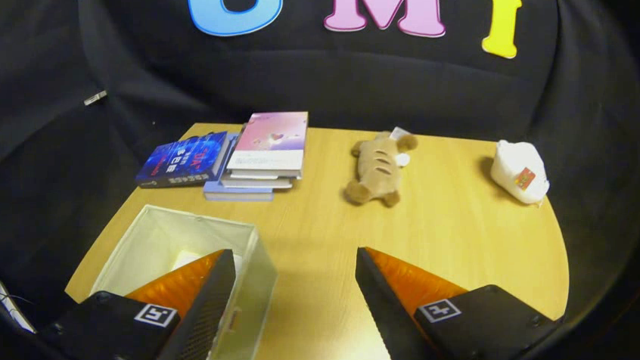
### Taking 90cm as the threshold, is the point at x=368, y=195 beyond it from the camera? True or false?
False

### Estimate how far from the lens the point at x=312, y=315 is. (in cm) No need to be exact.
35

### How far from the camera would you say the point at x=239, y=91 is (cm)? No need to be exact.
75

